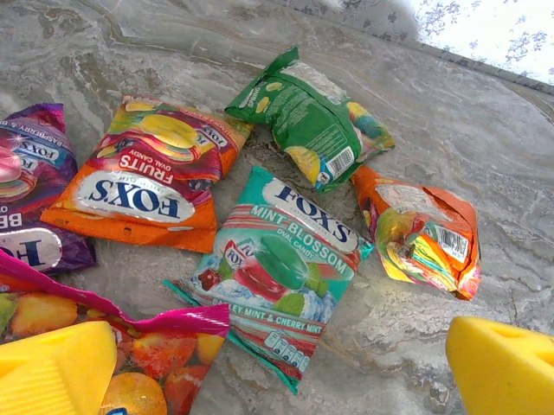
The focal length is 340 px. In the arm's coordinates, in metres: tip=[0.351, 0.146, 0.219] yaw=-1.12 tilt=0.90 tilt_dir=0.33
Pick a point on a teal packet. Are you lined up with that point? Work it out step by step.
Teal packet: pixel (277, 269)
Where the gripper would land, going straight down: (246, 359)
Gap right in the image ≈ 0.020 m
Gap up in the image ≈ 0.062 m
Image right, in the arm's axes = (cos(yaw), sin(yaw)) = (cos(-1.12), sin(-1.12)) = (0.436, -0.900)
Image up, in the arm's axes = (-sin(yaw), cos(yaw)) = (0.900, 0.436)
Move = gap right * image right + gap up * image up = 0.020 * (0.436, -0.900) + 0.062 * (0.900, 0.436) = (0.065, 0.009) m
New position = tip + move = (0.351, 0.146) + (0.065, 0.009) = (0.416, 0.155) m
Length of the move = sqrt(0.065^2 + 0.009^2) = 0.066 m
Lined up (within 0.02 m)? 0.066 >= 0.02, so no
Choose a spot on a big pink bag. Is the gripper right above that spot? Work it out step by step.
Big pink bag: pixel (131, 347)
Where the gripper would land, going straight down: (246, 359)
Gap right in the image ≈ -0.076 m
Gap up in the image ≈ 0.006 m
Image right, in the arm's axes = (cos(yaw), sin(yaw)) = (cos(-1.12), sin(-1.12)) = (0.436, -0.900)
Image up, in the arm's axes = (-sin(yaw), cos(yaw)) = (0.900, 0.436)
Move = gap right * image right + gap up * image up = -0.076 * (0.436, -0.900) + 0.006 * (0.900, 0.436) = (-0.028, 0.071) m
New position = tip + move = (0.351, 0.146) + (-0.028, 0.071) = (0.323, 0.217) m
Length of the move = sqrt((-0.028)^2 + 0.071^2) = 0.076 m
Lined up (within 0.02 m)? 0.076 >= 0.02, so no
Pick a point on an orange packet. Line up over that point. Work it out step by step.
Orange packet: pixel (157, 173)
Where the gripper would land, going straight down: (246, 359)
Gap right in the image ≈ -0.081 m
Gap up in the image ≈ 0.144 m
Image right, in the arm's axes = (cos(yaw), sin(yaw)) = (cos(-1.12), sin(-1.12)) = (0.436, -0.900)
Image up, in the arm's axes = (-sin(yaw), cos(yaw)) = (0.900, 0.436)
Move = gap right * image right + gap up * image up = -0.081 * (0.436, -0.900) + 0.144 * (0.900, 0.436) = (0.094, 0.136) m
New position = tip + move = (0.351, 0.146) + (0.094, 0.136) = (0.445, 0.282) m
Length of the move = sqrt(0.094^2 + 0.136^2) = 0.165 m
Lined up already (within 0.02 m)? 0.165 >= 0.02, so no
